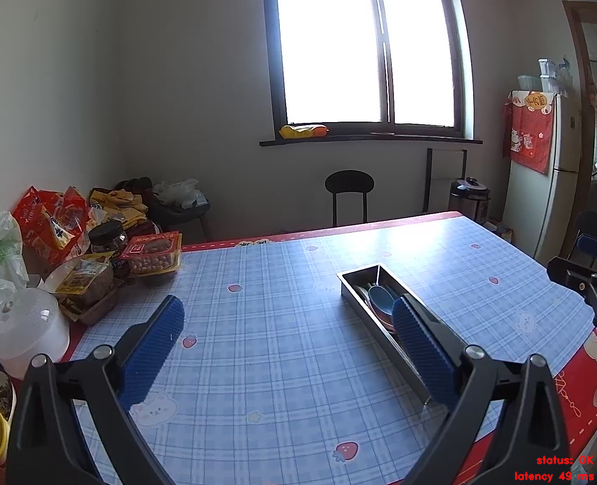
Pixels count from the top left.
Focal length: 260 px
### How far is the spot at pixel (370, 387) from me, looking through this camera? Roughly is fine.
30 cm

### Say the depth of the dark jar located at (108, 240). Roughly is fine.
47 cm

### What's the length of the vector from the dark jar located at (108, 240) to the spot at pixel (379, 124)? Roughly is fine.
153 cm

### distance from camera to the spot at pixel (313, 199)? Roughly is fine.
145 cm

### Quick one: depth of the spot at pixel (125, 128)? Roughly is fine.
109 cm

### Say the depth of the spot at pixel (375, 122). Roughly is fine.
145 cm

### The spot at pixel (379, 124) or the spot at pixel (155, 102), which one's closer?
the spot at pixel (155, 102)

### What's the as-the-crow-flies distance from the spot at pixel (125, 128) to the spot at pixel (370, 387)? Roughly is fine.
152 cm

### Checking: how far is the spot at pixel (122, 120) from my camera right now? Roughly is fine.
107 cm

